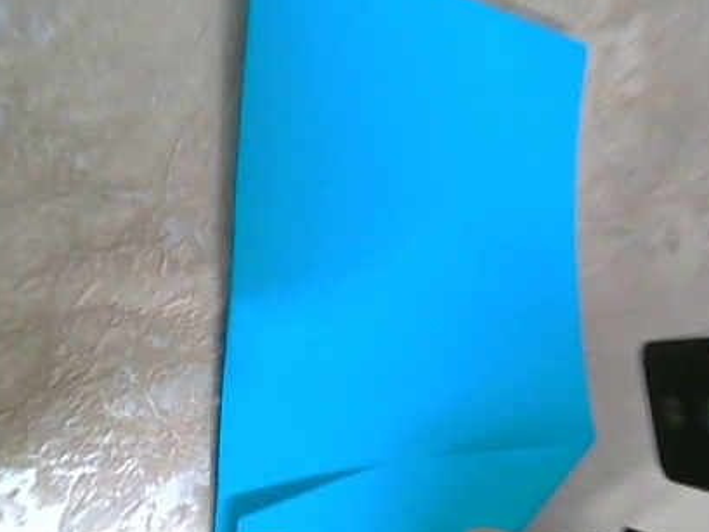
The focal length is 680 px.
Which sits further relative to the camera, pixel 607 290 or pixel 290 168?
pixel 607 290

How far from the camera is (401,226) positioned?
14.7cm

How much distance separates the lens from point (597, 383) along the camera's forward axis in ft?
0.72

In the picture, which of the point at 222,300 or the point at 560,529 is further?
the point at 560,529

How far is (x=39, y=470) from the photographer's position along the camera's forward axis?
0.10 m

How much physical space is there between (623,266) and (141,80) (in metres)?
0.17

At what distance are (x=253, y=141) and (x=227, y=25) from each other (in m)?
0.02

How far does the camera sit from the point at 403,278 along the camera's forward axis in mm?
150

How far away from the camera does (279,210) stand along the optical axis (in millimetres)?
126

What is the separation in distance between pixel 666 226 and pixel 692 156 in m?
0.03

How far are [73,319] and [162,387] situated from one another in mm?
20

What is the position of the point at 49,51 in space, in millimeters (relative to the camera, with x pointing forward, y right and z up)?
(97, -42, 30)

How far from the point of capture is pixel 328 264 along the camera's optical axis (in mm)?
136

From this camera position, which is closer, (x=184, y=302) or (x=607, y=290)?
(x=184, y=302)

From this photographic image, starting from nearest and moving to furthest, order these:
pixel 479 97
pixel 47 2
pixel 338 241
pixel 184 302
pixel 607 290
pixel 47 2 → pixel 184 302 → pixel 338 241 → pixel 479 97 → pixel 607 290

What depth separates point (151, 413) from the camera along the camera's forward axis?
115mm

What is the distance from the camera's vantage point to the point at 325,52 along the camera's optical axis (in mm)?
127

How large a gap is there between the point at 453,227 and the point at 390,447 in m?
0.05

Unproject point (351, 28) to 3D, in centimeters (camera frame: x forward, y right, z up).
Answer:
(13.0, -0.1, 4.4)

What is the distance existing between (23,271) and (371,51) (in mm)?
76

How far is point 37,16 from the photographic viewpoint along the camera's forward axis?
9.5 cm

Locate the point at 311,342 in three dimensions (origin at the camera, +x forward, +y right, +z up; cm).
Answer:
(13.6, -0.9, -1.5)

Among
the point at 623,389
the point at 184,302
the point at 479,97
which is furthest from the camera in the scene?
the point at 623,389
